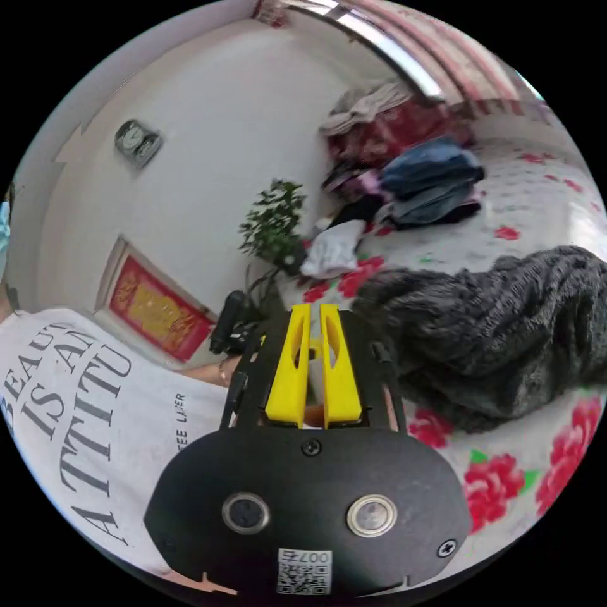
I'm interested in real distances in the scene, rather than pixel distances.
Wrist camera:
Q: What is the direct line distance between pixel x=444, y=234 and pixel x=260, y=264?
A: The 3D distance between pixel x=444, y=234 and pixel x=260, y=264 comes to 1215 mm.
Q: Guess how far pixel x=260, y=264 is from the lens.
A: The estimated depth of pixel x=260, y=264 from the camera is 1352 mm.
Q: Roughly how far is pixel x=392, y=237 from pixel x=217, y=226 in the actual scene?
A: Straight-line distance, pixel x=392, y=237 to pixel x=217, y=226: 1142 mm.
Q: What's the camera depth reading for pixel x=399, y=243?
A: The distance between the lens and pixel x=399, y=243 is 668 mm.
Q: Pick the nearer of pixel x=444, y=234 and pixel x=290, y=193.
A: The nearer to the camera, of pixel x=444, y=234 and pixel x=290, y=193, is pixel x=444, y=234.
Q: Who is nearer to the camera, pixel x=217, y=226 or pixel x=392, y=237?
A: Checking pixel x=217, y=226 against pixel x=392, y=237, the one with less depth is pixel x=392, y=237.
